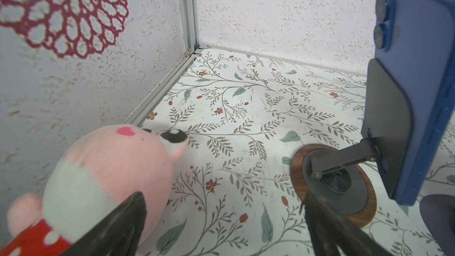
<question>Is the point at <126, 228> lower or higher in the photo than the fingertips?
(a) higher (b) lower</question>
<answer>(b)</answer>
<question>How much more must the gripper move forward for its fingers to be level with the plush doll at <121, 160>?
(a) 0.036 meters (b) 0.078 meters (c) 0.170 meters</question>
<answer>(a)</answer>
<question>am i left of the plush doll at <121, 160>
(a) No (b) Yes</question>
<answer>(a)</answer>
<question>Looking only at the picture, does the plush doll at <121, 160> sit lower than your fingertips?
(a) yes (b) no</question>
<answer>(b)</answer>
